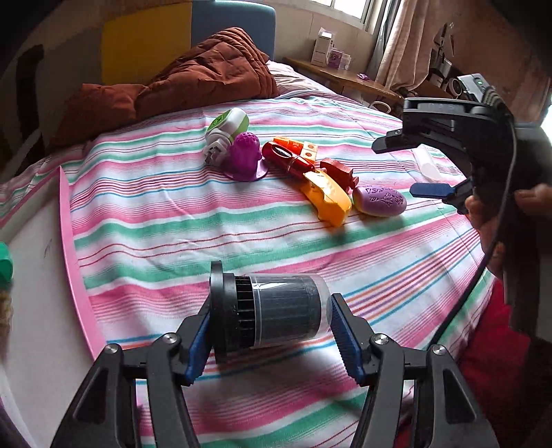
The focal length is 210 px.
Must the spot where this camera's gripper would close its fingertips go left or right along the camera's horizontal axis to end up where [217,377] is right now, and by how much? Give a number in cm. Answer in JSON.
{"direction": "left", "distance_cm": 3.5}

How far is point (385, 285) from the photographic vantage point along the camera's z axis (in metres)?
0.173

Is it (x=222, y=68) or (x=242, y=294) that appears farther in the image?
(x=222, y=68)

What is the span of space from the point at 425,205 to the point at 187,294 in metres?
0.336

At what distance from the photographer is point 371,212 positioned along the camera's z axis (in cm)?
21.2

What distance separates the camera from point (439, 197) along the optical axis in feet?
0.585

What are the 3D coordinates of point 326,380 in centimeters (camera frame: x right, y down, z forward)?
(3.5, 9.3, 11.7)

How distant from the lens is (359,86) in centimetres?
71.8

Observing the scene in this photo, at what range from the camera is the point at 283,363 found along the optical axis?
122 millimetres

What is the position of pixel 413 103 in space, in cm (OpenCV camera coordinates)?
(10.6, -10.5, 11.1)

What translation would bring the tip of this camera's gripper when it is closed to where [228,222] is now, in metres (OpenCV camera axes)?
(-0.041, -0.051, 0.055)

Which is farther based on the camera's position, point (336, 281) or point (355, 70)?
point (355, 70)

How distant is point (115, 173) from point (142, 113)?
0.165 meters

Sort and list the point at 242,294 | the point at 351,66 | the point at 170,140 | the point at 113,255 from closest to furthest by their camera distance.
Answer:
the point at 242,294 < the point at 113,255 < the point at 170,140 < the point at 351,66

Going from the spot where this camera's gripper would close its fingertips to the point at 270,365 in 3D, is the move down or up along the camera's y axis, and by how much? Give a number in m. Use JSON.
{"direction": "down", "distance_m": 0.045}

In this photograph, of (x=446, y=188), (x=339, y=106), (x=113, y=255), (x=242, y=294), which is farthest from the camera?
(x=339, y=106)

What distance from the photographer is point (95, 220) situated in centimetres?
15.3

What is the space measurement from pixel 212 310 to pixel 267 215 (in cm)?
12.7

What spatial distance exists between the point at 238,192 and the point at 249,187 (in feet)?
0.048

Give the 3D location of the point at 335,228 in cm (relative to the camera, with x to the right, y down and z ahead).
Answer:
(6.1, -1.2, 20.4)

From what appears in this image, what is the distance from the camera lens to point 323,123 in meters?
0.353

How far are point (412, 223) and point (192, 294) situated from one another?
10.28 inches

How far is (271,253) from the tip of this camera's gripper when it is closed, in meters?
0.051

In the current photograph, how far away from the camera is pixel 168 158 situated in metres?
0.230

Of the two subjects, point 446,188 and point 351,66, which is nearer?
point 446,188

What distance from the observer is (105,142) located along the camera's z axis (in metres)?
0.225
